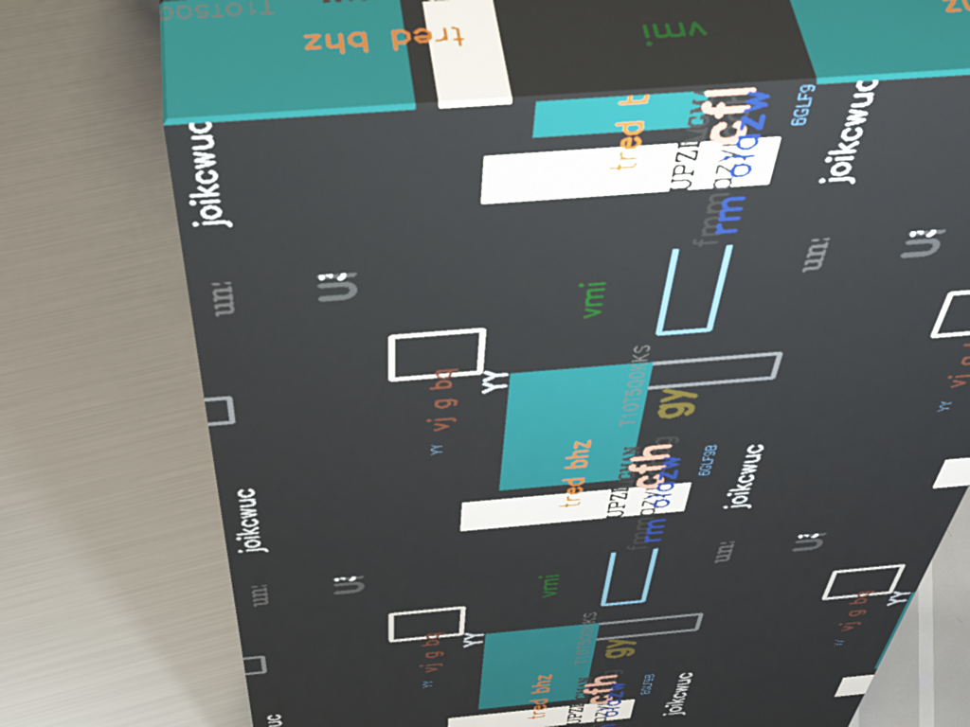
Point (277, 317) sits 36.6 centimetres from the camera.
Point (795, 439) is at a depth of 43.2 centimetres.
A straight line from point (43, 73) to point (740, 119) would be 49.7 centimetres long.
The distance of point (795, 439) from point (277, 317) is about 14.1 centimetres.
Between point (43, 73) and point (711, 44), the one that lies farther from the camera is point (43, 73).
